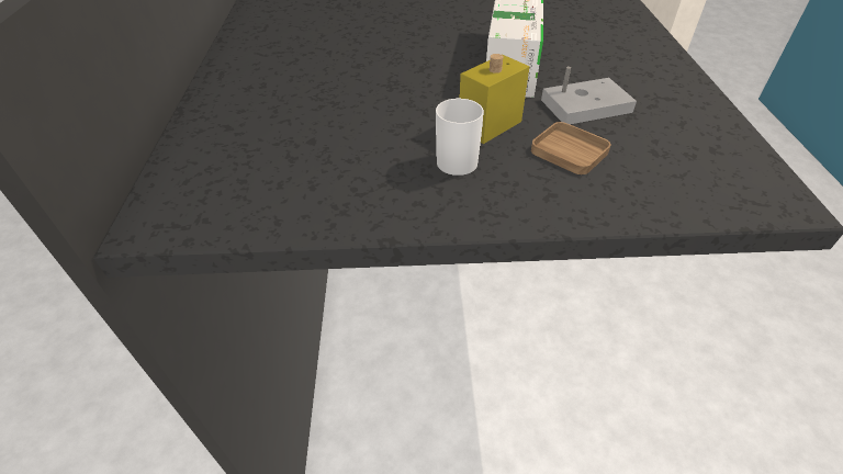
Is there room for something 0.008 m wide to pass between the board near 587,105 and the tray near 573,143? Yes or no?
Yes.
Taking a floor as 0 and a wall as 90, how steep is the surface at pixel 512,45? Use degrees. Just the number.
90
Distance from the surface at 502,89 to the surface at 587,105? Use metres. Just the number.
0.125
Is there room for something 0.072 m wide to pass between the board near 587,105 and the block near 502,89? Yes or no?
No.
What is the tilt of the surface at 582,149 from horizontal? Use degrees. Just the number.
0
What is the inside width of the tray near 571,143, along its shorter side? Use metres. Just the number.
0.061
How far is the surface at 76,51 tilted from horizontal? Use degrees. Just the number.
90
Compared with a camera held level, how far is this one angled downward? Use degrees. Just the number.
44
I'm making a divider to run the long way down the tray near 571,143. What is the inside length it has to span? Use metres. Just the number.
0.068
